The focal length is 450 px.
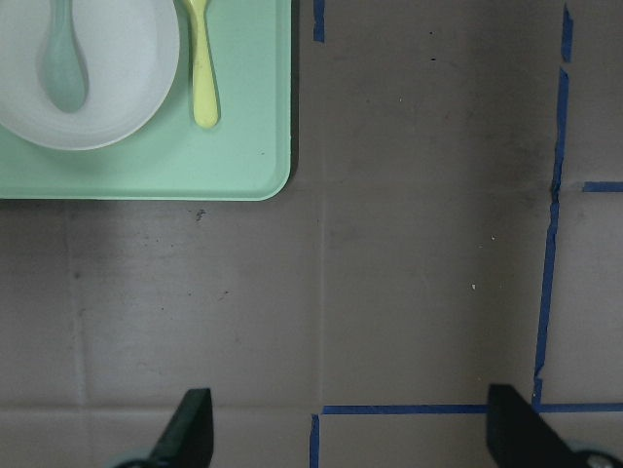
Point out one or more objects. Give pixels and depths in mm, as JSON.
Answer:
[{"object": "plate", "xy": [127, 58], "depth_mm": 419}, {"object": "fork", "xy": [201, 69], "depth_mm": 418}]

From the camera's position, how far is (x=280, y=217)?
17.61 inches

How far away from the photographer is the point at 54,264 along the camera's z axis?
0.447m

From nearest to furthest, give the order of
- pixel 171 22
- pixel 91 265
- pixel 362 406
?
pixel 171 22, pixel 91 265, pixel 362 406

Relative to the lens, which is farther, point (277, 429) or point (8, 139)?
point (277, 429)

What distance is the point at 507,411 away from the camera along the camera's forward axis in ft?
0.428

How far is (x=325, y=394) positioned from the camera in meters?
0.477

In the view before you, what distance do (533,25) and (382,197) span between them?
217 millimetres

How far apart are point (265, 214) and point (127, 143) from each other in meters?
0.148

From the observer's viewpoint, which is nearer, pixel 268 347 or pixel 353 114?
pixel 353 114

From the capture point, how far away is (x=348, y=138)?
17.24 inches

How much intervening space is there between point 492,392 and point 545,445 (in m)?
0.033

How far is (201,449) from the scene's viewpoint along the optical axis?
0.131 m

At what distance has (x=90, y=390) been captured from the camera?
18.45 inches

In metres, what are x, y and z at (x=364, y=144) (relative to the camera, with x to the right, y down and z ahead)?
(0.046, -0.084, 0.439)

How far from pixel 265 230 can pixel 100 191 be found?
16.3 centimetres

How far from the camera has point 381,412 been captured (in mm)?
482

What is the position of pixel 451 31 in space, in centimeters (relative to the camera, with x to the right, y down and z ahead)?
(12.7, -18.9, 42.6)
